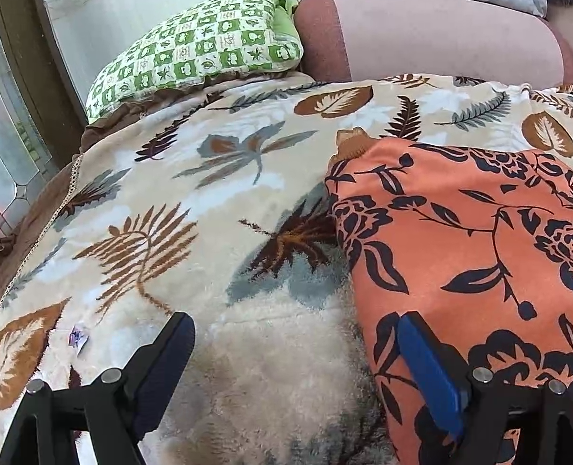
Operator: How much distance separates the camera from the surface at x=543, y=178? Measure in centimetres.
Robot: 17.4 cm
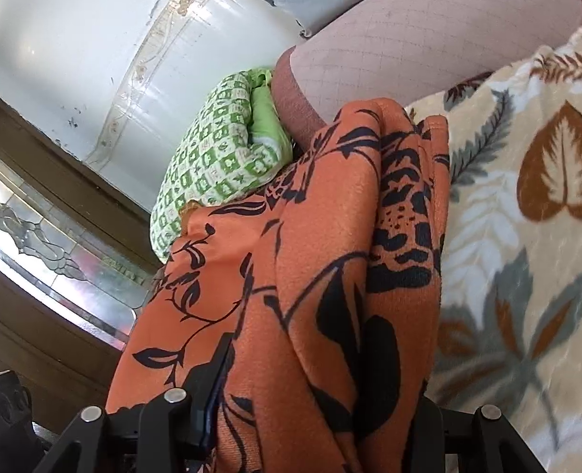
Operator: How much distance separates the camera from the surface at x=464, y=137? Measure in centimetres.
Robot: 30.1 cm
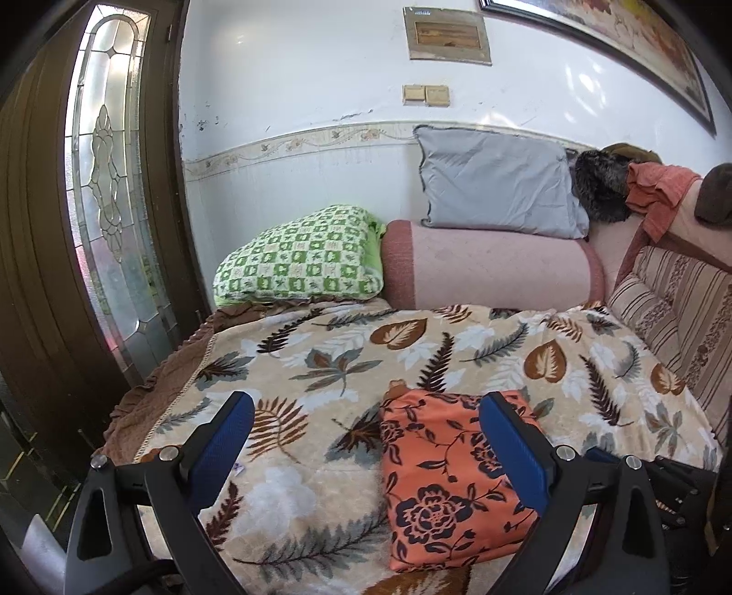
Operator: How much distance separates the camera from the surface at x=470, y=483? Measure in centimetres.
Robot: 27.2 cm
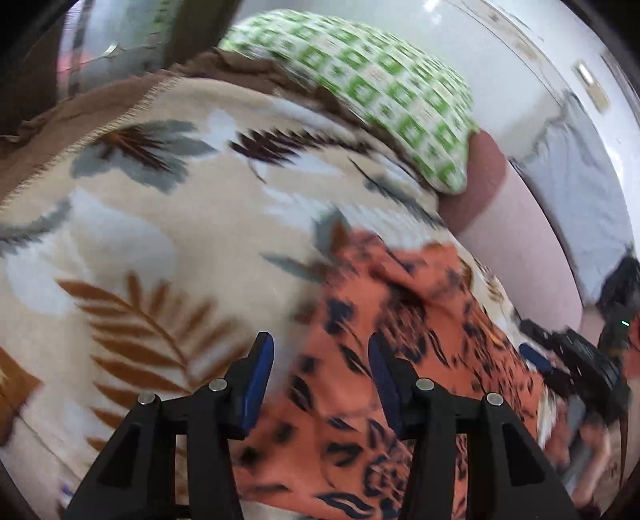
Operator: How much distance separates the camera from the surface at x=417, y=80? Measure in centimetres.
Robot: 27.7 cm
